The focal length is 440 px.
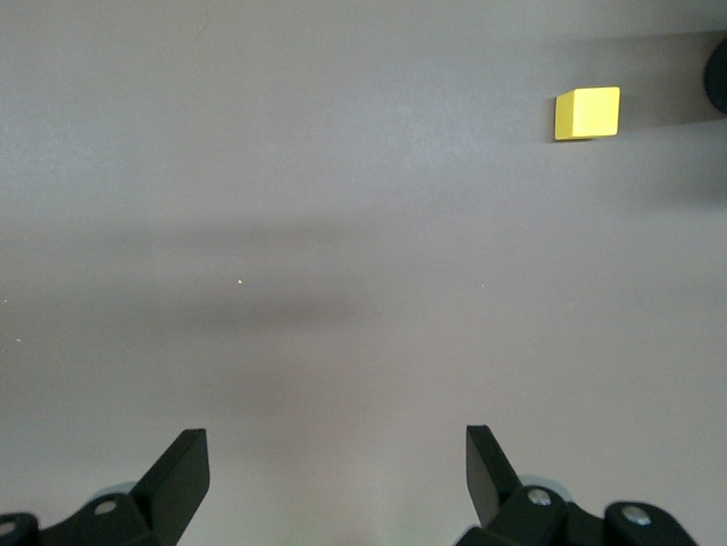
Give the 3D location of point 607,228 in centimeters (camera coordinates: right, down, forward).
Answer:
(30.3, -5.9, 55.0)

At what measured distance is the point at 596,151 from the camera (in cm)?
53.0

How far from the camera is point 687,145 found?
1.730 ft

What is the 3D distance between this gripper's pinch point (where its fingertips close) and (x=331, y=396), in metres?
0.453

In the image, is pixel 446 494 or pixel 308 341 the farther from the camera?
pixel 446 494

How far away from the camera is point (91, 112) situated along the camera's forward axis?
52.4 centimetres

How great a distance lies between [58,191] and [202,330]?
0.811ft

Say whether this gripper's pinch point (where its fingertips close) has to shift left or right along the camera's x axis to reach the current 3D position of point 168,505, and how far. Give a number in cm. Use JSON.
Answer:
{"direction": "left", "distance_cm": 4.4}

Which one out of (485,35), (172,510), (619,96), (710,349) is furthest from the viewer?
(710,349)

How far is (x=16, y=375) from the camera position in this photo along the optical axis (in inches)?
23.60

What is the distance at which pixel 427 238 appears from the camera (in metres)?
0.554

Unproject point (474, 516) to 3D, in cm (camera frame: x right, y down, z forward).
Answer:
(15.9, 35.7, 64.3)

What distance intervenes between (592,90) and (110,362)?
683 mm

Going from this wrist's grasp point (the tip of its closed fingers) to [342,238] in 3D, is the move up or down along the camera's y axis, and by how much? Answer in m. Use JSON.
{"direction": "up", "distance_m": 0.106}

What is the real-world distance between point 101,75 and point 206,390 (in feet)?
1.361

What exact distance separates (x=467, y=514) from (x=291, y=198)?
518 mm

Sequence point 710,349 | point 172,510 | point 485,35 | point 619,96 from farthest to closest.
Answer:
point 710,349 → point 485,35 → point 619,96 → point 172,510

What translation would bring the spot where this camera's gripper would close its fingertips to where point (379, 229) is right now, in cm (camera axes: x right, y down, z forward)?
(2.8, -11.7, 38.8)

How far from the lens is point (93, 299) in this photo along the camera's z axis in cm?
57.5

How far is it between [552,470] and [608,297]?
261 millimetres

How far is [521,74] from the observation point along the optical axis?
0.512 meters

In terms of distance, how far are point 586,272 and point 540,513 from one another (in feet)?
1.728

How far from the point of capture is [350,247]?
0.557 meters

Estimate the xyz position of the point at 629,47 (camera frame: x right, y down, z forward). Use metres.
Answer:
(0.305, -0.264, 0.504)

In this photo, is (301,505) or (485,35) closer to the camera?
(485,35)

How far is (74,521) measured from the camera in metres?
0.104

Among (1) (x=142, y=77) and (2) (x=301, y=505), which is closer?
(1) (x=142, y=77)
